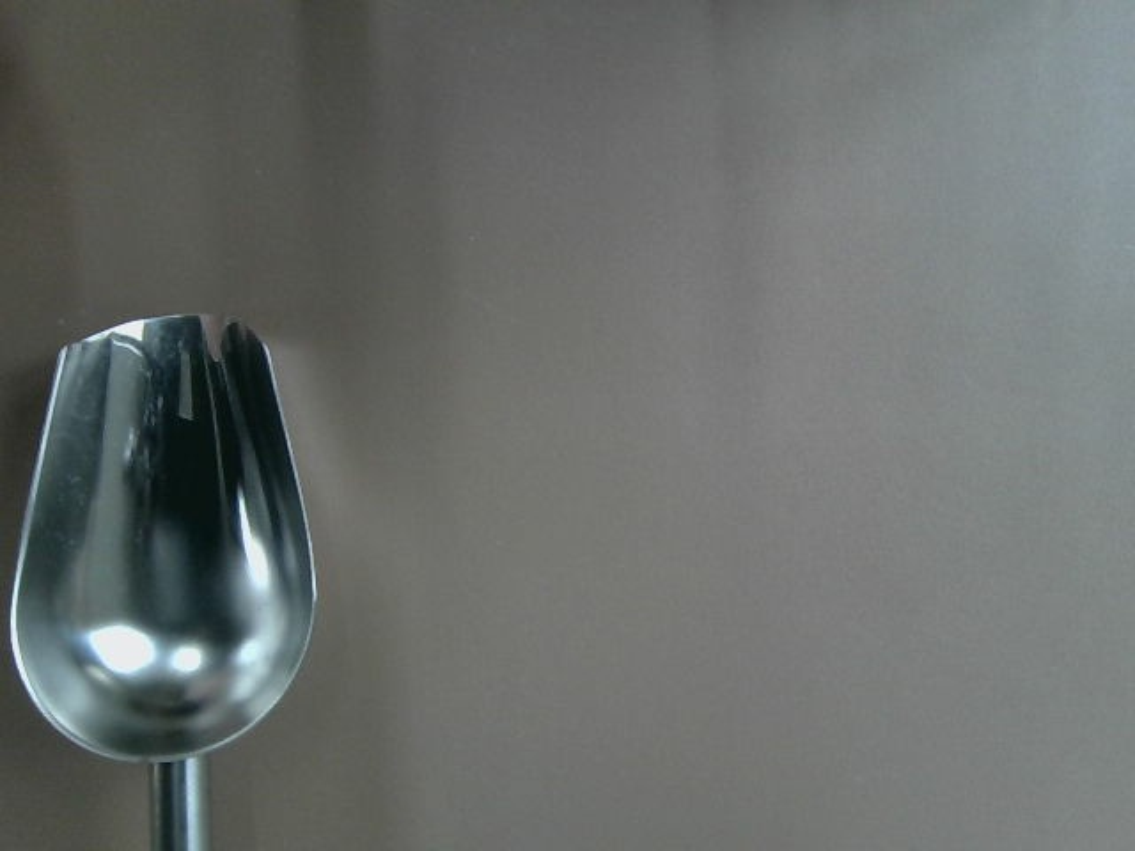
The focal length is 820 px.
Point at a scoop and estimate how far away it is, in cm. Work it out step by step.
Location: (160, 550)
Endpoints: (140, 760), (205, 318)
Apparent size = √((205 - 140)² + (760 - 318)²) = 447 px
True size ≈ 14.9 cm
Distance from the camera = focal length · true size / apparent size = 820 · 14.9 / 447 = 27.3 cm
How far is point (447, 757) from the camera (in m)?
0.318
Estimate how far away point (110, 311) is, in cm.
29.7
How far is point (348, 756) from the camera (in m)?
0.315
